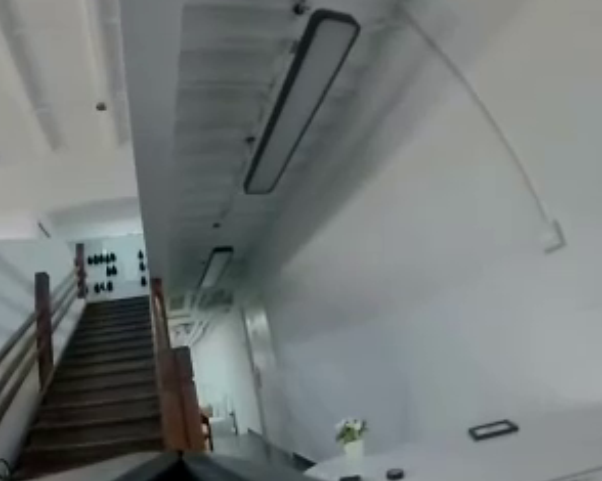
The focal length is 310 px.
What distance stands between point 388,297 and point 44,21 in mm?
5634

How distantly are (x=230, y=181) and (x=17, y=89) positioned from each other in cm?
473.4

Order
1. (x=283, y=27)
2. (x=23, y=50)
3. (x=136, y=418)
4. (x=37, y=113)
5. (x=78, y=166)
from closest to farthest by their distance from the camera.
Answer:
(x=283, y=27), (x=136, y=418), (x=23, y=50), (x=37, y=113), (x=78, y=166)

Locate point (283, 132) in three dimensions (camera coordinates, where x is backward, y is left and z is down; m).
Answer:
(-1.657, 0.073, -0.572)

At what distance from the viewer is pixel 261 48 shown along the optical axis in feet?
5.126

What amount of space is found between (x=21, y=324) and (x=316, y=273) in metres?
2.926

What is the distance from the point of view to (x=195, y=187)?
8.092 feet

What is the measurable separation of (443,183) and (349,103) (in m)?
0.915

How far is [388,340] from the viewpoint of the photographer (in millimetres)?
1943

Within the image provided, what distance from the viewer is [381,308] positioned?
1999 millimetres

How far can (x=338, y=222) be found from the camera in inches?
93.63

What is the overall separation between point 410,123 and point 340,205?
2.632 ft

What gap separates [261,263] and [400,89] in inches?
102.22

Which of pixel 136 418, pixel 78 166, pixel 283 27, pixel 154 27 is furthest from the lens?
pixel 78 166

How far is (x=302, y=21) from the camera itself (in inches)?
59.31

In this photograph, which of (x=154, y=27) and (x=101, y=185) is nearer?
(x=154, y=27)

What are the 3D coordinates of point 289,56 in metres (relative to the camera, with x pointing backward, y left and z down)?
(-1.676, 0.010, -1.018)

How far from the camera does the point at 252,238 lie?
12.234 feet

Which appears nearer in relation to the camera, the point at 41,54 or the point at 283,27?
the point at 283,27

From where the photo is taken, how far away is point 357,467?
922mm

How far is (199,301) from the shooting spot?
4.940 metres

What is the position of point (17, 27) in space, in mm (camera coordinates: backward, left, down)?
(-2941, 3736, -3481)
